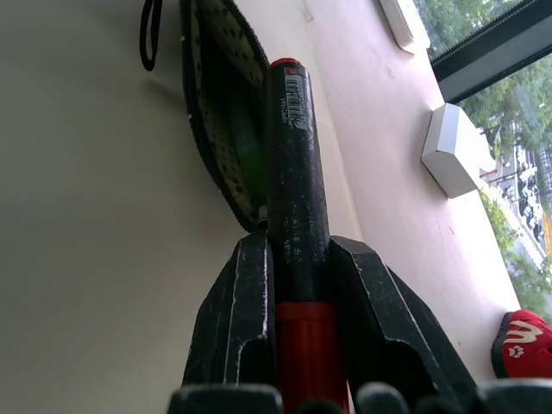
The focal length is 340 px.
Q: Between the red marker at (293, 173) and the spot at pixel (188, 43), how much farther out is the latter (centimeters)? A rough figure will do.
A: 8cm
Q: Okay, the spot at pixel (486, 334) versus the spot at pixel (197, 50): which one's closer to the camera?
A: the spot at pixel (197, 50)
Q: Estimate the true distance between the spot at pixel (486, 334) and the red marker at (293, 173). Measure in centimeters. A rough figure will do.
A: 44cm
